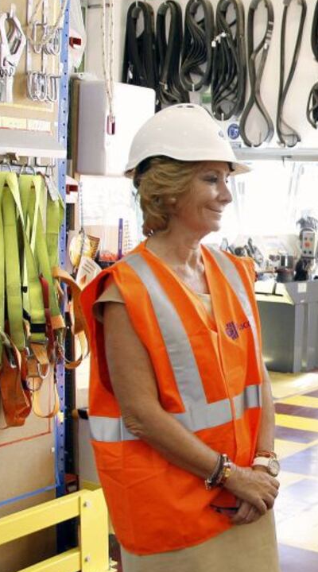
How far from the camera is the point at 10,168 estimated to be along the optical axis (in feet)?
11.2

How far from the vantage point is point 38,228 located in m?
3.40

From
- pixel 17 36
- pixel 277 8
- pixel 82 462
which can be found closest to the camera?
pixel 17 36

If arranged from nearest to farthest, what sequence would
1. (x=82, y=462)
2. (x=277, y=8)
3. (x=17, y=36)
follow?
1. (x=17, y=36)
2. (x=82, y=462)
3. (x=277, y=8)

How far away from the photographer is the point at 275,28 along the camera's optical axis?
8.31 m

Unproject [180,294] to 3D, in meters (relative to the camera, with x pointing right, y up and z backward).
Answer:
(0.05, -0.02, -2.13)

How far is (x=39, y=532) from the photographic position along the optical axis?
3.80 metres

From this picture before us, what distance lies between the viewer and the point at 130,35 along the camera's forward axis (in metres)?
8.75

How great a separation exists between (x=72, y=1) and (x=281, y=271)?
4.88 metres

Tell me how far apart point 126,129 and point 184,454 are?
237 centimetres

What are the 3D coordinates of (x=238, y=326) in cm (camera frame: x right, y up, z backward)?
(19, -9, -222)

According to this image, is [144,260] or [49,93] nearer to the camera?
[144,260]

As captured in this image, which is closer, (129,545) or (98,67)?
(129,545)

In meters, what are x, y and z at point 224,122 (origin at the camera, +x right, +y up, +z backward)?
(0.59, 1.47, -8.59)

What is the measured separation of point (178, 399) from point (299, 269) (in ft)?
22.9

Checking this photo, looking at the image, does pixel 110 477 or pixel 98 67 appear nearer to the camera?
pixel 110 477

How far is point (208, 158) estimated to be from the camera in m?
2.13

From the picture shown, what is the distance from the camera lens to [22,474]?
11.9 feet

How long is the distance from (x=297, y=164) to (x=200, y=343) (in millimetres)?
7140

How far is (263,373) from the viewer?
2.31m

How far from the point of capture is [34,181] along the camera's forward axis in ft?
11.1

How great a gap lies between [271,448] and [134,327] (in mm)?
476
